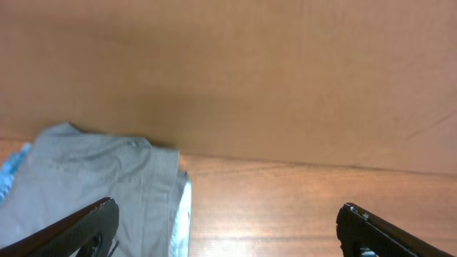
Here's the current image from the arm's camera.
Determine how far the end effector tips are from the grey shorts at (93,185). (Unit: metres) 0.352 m
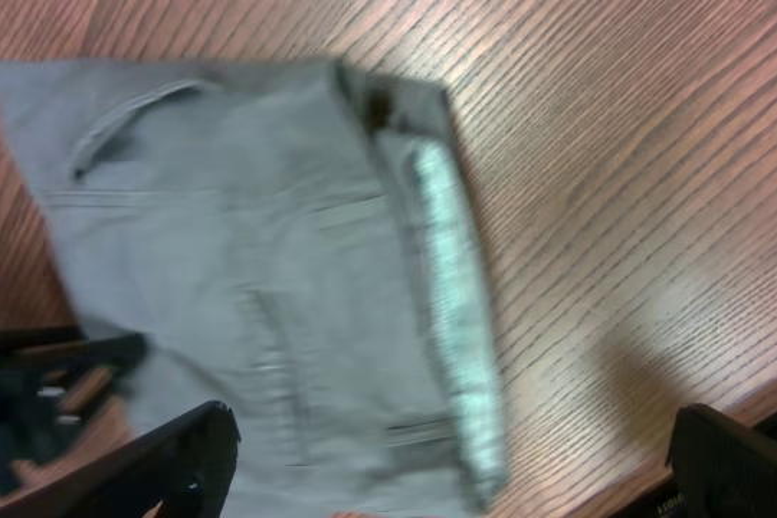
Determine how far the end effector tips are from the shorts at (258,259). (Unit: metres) 0.244 m
